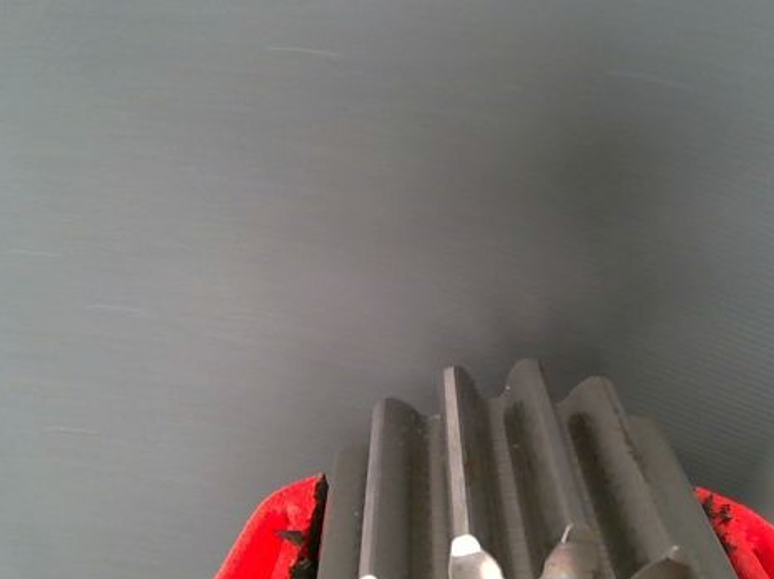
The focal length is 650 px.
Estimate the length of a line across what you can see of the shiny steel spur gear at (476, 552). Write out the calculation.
Physical span ≈ 4.4 cm
Opposite edges: (321, 552), (721, 552)
Span in the image = 721 − 321 = 400 px
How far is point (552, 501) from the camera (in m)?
0.067
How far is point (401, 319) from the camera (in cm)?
12.6
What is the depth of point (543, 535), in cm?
6.6
